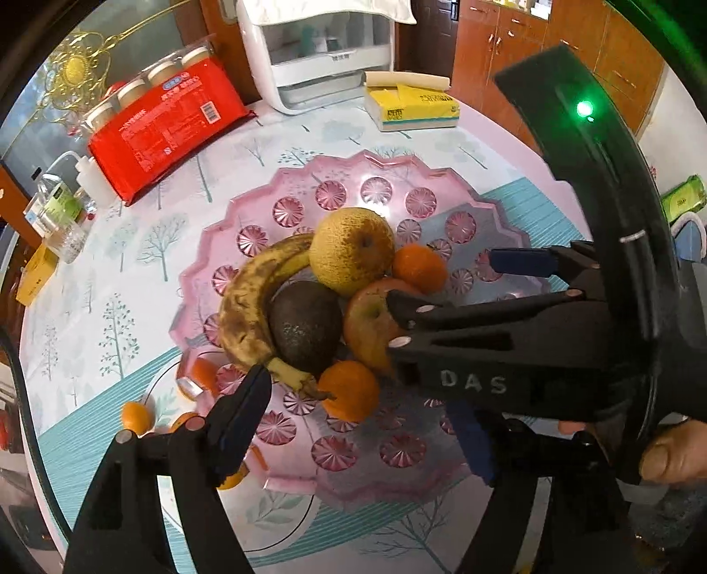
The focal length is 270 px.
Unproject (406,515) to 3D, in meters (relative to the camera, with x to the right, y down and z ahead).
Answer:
(0.043, 0.172, 0.162)

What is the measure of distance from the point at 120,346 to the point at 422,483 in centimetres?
34.4

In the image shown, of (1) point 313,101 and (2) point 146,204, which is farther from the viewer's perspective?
(1) point 313,101

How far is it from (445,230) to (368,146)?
20.8 cm

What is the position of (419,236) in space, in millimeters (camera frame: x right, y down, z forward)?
(62, -59, 242)

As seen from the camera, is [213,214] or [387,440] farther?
[213,214]

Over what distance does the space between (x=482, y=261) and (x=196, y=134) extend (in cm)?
48.7

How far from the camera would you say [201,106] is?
33.3 centimetres

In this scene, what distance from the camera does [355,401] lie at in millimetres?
160

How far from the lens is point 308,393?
14.7 cm

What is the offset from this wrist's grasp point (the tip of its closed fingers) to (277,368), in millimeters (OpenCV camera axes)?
(-44, 7, 24)

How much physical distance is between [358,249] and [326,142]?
0.871ft

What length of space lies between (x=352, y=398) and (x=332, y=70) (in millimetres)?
491

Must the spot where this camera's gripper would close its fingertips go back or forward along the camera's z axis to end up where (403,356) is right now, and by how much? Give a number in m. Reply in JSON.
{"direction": "back", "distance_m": 0.043}

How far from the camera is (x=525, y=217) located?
0.916 feet

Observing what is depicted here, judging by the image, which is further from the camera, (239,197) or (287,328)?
(239,197)

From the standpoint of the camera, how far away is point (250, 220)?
22.5 cm

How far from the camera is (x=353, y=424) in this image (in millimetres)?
174

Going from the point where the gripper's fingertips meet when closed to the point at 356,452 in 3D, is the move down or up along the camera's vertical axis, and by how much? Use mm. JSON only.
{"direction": "down", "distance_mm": 62}

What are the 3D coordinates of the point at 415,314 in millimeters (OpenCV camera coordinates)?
(26, 6, 109)

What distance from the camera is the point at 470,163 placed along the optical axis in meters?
0.326

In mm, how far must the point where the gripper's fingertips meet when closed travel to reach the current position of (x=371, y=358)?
42

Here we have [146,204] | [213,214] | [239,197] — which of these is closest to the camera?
[239,197]

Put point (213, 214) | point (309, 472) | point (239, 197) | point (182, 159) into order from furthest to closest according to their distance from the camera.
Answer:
point (182, 159) → point (213, 214) → point (239, 197) → point (309, 472)

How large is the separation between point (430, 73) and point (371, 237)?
10.424ft

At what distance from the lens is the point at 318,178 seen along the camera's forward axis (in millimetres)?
240

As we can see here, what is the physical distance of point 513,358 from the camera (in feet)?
0.204
